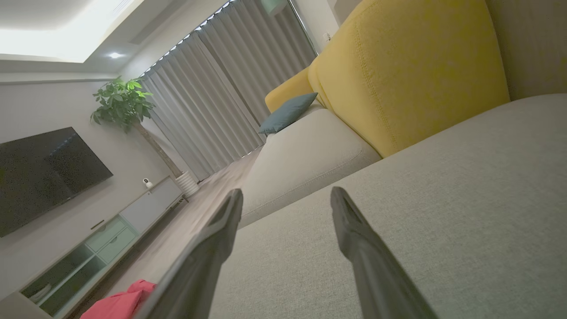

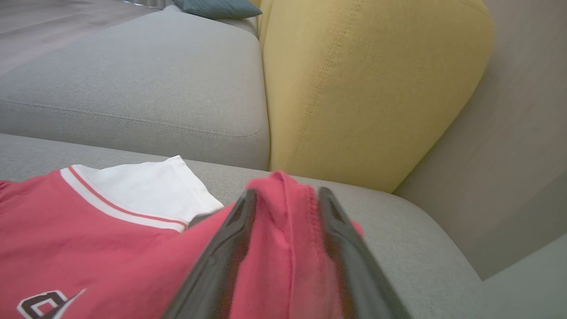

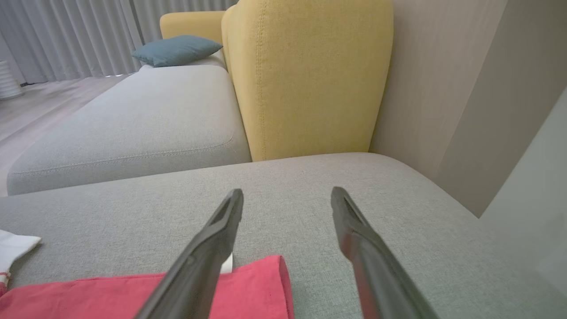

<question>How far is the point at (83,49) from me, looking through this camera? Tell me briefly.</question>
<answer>Estimated at 2.85 metres.</answer>
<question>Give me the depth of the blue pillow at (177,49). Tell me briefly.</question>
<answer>Roughly 1.42 metres from the viewpoint.</answer>
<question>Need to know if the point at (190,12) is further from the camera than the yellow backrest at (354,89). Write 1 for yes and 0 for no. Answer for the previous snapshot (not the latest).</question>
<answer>1</answer>
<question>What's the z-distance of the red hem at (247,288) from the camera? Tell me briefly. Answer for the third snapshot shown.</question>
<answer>0.18 metres from the camera.</answer>
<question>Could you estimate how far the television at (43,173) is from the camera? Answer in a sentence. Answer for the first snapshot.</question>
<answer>It's about 2.01 metres away.</answer>
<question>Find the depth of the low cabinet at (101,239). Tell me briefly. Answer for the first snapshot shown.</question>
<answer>About 1.94 metres.</answer>
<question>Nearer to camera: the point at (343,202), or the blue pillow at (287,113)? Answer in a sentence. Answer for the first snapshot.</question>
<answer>The closer one is the point at (343,202).</answer>
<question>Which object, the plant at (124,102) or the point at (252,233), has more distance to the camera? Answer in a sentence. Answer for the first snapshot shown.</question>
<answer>The plant at (124,102), it's more distant.</answer>
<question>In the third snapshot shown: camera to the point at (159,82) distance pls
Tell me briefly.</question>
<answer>0.96 metres, roughly.</answer>
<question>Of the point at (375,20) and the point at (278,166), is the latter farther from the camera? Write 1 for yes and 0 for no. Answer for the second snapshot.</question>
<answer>1</answer>
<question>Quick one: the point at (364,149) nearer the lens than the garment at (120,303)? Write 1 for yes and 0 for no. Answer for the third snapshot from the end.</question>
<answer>0</answer>
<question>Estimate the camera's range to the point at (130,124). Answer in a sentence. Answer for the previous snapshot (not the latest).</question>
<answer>It's 0.41 metres away.</answer>
